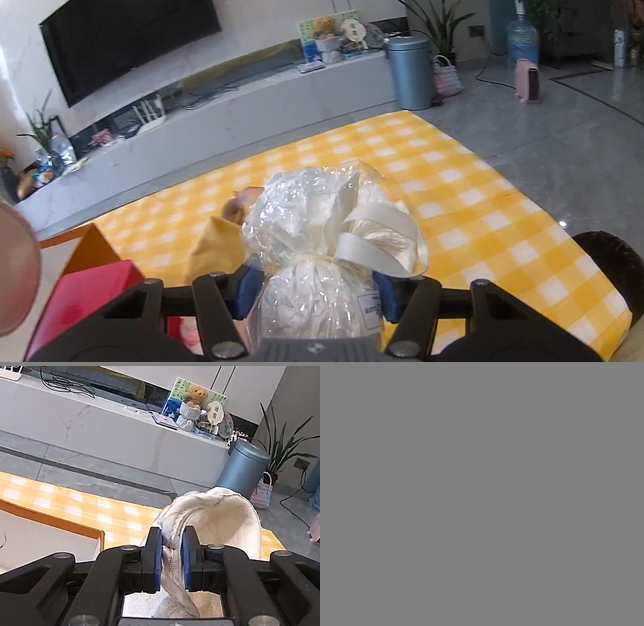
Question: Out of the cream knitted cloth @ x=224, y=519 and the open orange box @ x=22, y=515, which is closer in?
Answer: the cream knitted cloth

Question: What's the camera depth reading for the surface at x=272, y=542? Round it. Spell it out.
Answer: seventy-five centimetres

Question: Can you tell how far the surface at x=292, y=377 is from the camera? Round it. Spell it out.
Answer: one hundred ninety-eight centimetres

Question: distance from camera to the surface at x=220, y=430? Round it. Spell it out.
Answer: one hundred ninety-eight centimetres

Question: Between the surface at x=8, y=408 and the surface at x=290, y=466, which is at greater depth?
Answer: the surface at x=290, y=466

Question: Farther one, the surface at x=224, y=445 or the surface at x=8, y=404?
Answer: the surface at x=224, y=445

